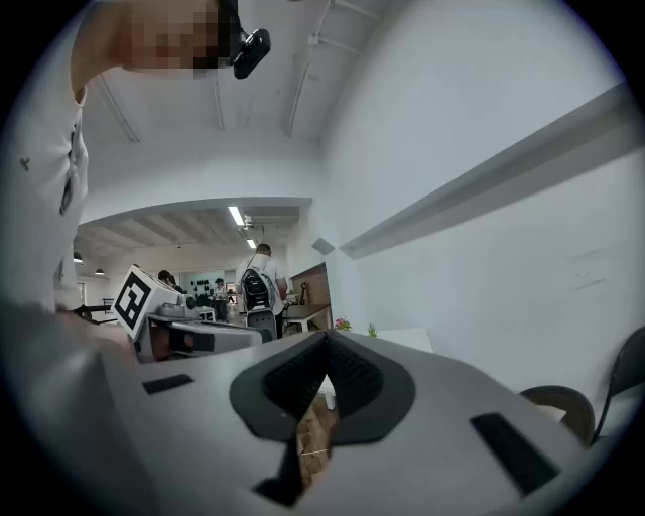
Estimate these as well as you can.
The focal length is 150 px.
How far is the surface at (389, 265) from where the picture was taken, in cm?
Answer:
Approximately 113.6 centimetres.
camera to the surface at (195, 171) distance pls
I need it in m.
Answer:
1.358 metres, roughly.
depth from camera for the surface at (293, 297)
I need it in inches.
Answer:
I'd estimate 173.9 inches.
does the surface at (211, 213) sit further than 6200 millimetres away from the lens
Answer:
No
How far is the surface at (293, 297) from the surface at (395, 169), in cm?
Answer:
Close to 423.3 centimetres.
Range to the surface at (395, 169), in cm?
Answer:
Its depth is about 77.7 centimetres.
